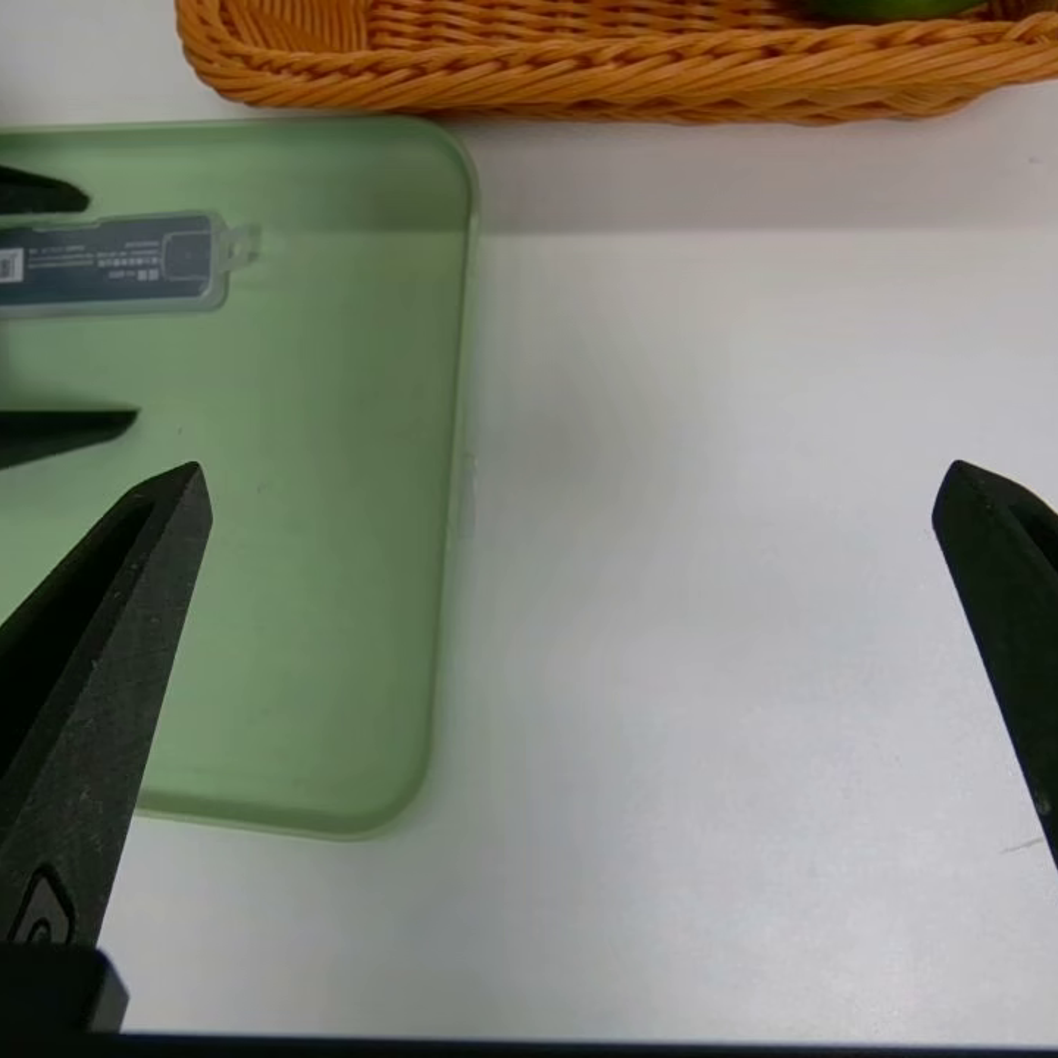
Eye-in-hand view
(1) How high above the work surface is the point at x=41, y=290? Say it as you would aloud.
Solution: two centimetres
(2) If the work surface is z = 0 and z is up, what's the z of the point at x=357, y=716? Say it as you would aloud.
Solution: zero centimetres
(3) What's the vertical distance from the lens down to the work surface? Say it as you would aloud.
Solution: thirty-four centimetres
